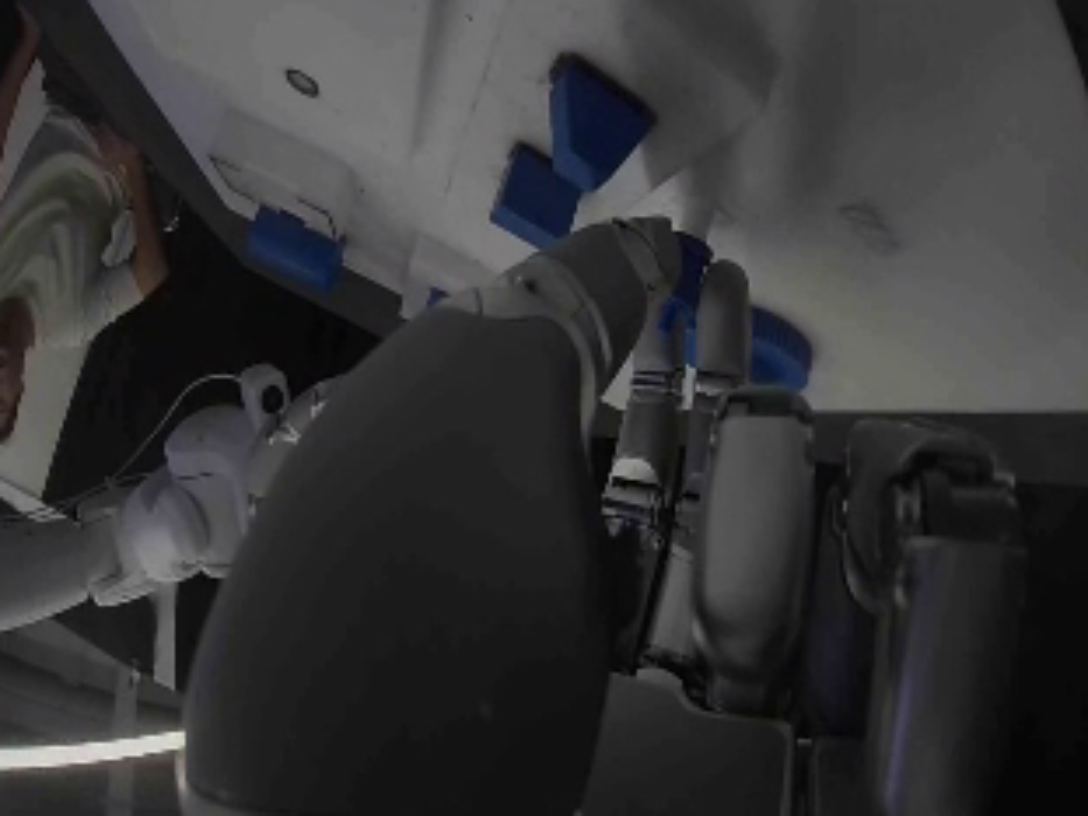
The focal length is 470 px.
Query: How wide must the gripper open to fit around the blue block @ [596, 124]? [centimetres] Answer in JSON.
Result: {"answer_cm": 1.8}
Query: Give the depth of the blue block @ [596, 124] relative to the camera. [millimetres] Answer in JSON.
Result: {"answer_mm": 91}
